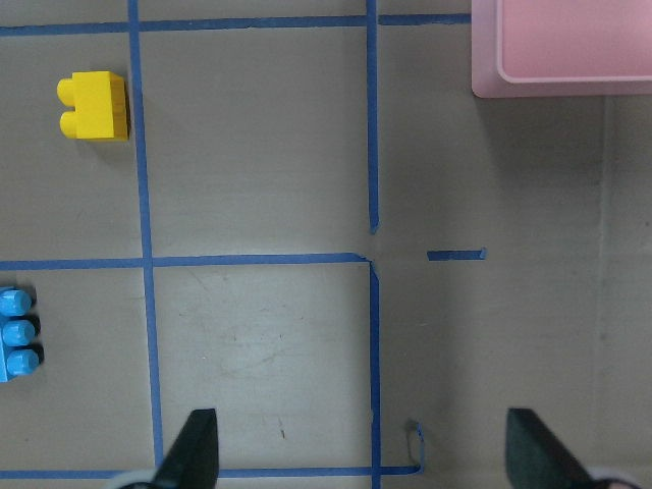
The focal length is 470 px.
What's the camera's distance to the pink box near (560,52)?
approximately 473 millimeters
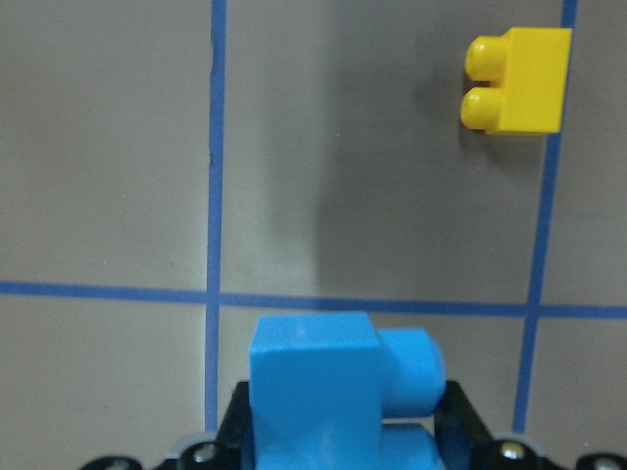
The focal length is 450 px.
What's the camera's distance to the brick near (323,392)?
approximately 124 millimeters
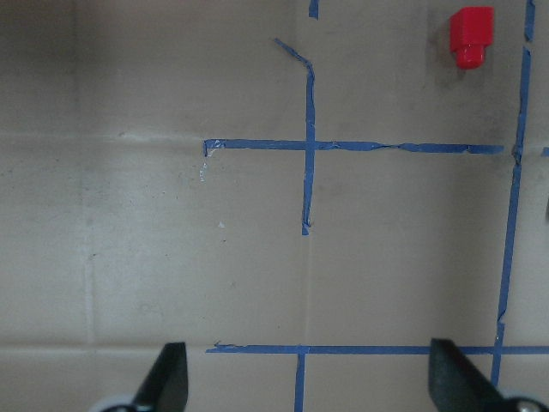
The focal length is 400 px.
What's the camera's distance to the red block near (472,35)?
approximately 402 millimeters
